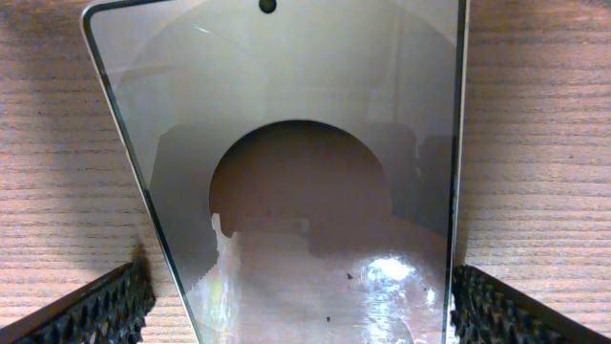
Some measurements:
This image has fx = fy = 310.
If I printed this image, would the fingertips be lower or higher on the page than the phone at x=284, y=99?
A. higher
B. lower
B

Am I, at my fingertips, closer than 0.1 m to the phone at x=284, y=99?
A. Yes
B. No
A

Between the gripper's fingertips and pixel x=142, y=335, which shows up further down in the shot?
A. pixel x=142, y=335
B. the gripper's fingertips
A

